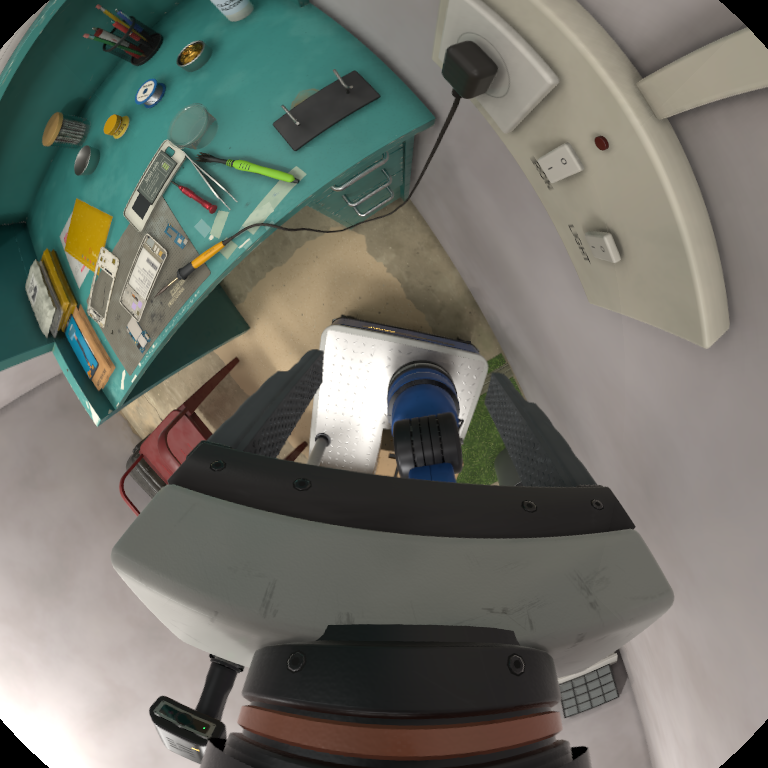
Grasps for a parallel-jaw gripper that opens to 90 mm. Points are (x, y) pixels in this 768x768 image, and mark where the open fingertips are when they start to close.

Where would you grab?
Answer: [[91, 177], [98, 145]]

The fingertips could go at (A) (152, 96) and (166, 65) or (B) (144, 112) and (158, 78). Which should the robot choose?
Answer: B

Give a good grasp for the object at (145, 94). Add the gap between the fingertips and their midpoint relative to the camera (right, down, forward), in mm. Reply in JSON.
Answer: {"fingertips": [[141, 112], [165, 78]], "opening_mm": 74, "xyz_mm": [-403, -504, 248]}

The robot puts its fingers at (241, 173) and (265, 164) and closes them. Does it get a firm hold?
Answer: No

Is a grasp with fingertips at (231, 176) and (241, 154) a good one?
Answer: Yes

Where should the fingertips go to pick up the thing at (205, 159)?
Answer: [[240, 178], [250, 155]]

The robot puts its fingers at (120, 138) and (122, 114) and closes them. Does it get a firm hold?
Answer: Yes

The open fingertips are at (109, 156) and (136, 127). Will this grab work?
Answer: No

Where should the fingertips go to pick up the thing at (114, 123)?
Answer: [[109, 138], [131, 117]]

